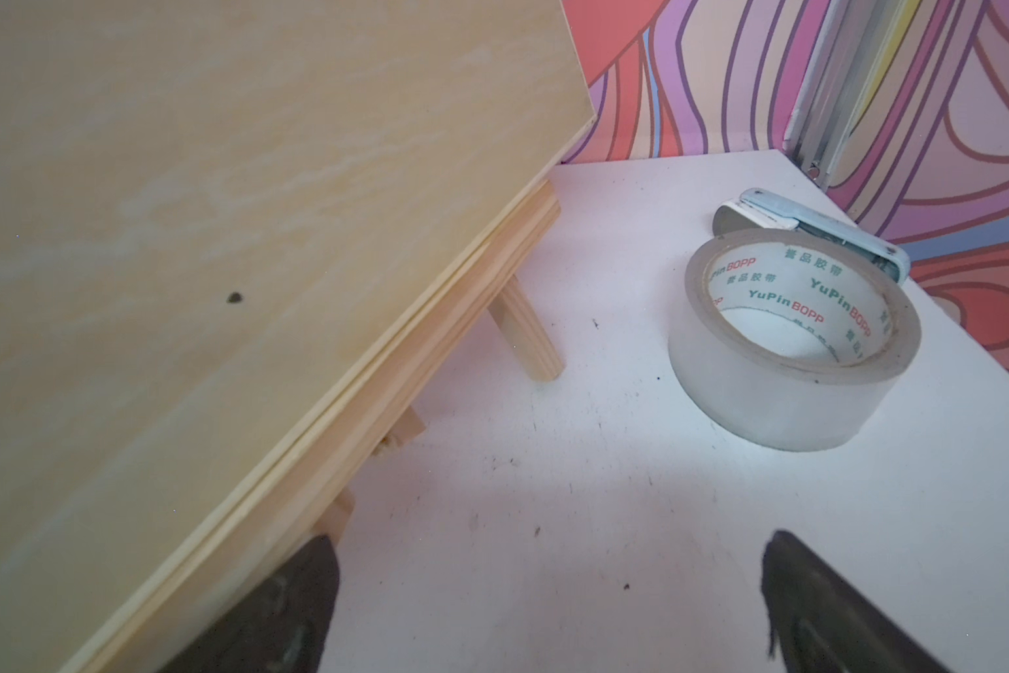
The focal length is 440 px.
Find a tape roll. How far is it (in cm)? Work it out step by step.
Pixel: (795, 327)
Opposite edges: (725, 427), (841, 247)
Apparent span = √((841 − 725)² + (427 − 247)²) = 214 px
Physical span ≈ 11.0 cm
Depth = focal length × physical span ÷ apparent span = 440 × 11.0 ÷ 214 = 22.6 cm
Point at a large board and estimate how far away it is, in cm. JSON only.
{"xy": [264, 106], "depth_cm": 10.1}
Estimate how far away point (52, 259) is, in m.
0.074
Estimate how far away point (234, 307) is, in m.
0.096
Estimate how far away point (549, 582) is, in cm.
16.4
